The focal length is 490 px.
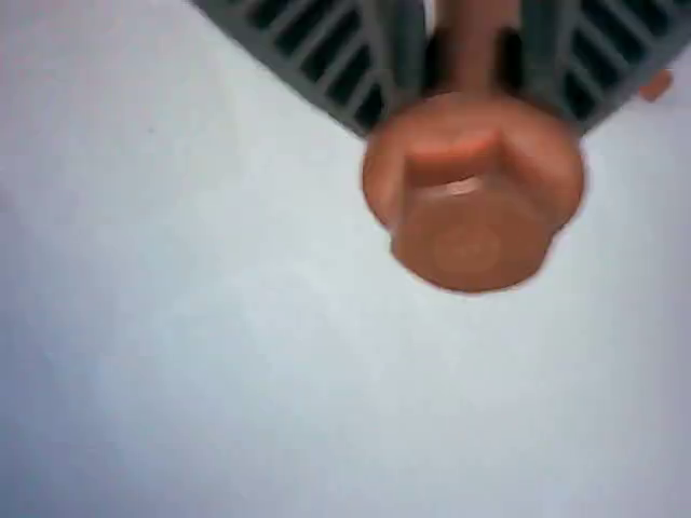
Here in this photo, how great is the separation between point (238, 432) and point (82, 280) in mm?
114

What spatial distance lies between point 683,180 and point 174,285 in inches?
9.43

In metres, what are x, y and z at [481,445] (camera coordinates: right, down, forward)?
(0.076, 0.099, 0.254)

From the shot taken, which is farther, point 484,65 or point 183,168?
point 183,168

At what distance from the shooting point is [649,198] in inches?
8.49

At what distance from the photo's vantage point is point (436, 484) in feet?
0.86

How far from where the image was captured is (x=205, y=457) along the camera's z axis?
0.27 meters

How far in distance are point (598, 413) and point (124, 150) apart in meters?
0.26

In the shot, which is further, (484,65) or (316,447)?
(316,447)

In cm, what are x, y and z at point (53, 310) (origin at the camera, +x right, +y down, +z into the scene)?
(-14.7, 3.0, 25.9)

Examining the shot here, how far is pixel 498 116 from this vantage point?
0.222 ft

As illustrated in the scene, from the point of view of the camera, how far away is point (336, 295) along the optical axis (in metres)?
0.24

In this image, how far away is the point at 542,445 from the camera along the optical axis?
0.822ft

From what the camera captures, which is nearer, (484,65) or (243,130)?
(484,65)

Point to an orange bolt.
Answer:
[472, 200]

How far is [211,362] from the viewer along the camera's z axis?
10.14 inches

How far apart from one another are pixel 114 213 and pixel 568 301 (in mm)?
221

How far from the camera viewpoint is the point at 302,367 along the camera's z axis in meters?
0.25
